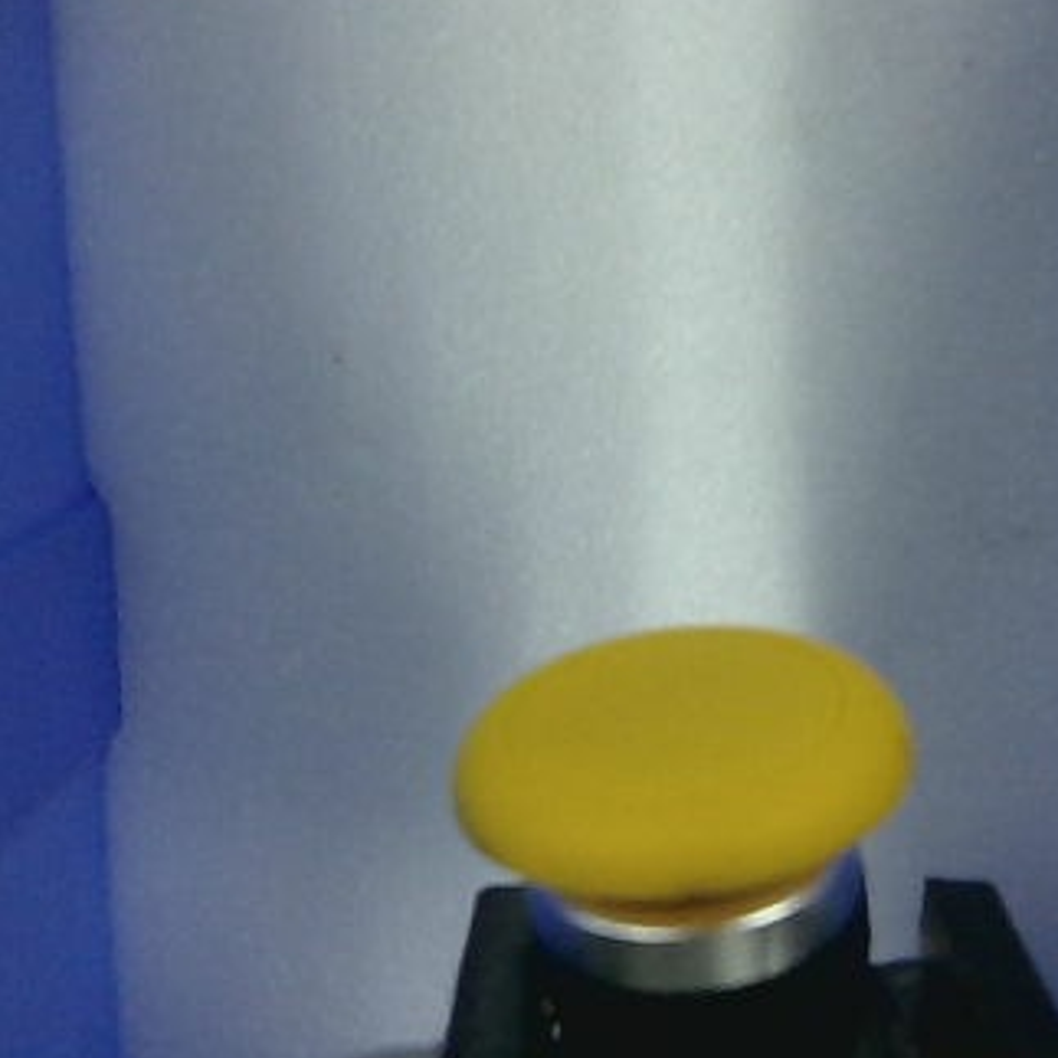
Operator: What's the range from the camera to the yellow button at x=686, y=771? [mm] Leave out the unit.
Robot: 139
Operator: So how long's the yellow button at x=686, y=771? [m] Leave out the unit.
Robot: 0.043
